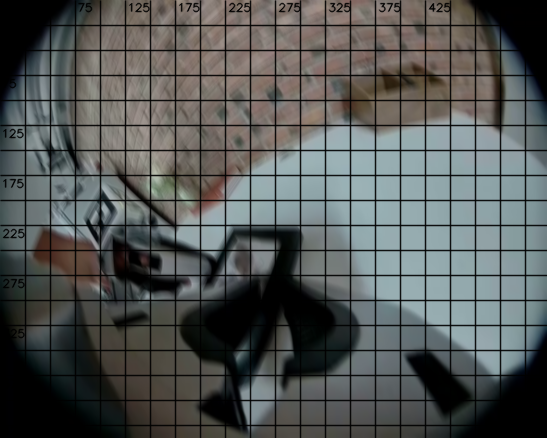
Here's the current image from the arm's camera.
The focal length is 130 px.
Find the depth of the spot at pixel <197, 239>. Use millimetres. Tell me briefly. Maybe 344 millimeters.
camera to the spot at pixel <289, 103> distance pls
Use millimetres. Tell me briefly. 315 millimeters or so.
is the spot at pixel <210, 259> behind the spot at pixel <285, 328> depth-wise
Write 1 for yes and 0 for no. 1
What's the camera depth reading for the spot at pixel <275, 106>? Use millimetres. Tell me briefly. 328 millimeters.
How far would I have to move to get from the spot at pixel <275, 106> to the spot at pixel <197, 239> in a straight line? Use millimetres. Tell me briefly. Looks like 467 millimeters.
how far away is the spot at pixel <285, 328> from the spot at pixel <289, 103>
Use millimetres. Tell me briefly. Estimated: 495 millimeters.
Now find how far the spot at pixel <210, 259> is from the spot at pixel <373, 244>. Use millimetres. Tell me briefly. roughly 194 millimeters
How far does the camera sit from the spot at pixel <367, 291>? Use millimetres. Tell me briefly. The depth is 78 millimeters.
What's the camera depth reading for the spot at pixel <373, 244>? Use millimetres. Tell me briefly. Roughly 98 millimeters from the viewpoint.
